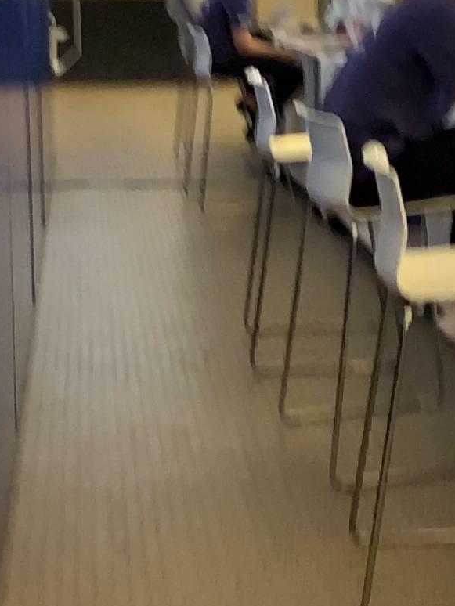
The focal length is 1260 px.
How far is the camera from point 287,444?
3.78 m

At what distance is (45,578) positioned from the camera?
3006 mm

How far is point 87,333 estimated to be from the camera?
15.6 feet

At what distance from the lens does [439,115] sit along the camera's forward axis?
327 centimetres

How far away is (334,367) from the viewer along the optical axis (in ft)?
14.5

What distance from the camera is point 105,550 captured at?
3139mm
